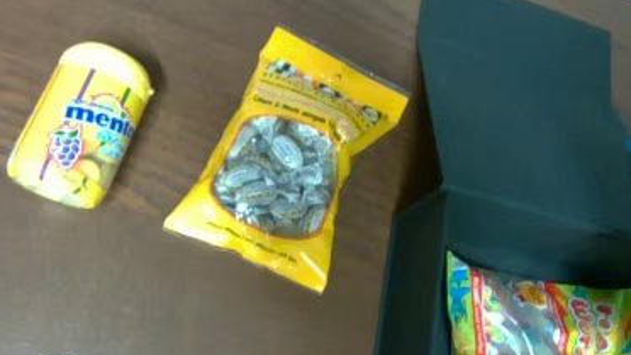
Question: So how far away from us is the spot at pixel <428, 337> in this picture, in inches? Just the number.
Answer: 12.4

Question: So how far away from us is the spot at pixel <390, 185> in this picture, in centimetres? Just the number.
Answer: 42.3

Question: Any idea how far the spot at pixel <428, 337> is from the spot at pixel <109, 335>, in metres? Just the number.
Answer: 0.195

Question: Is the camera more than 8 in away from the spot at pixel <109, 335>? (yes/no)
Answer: yes

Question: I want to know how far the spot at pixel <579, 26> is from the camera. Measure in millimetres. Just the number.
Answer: 526

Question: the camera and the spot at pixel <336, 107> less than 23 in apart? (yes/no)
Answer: yes

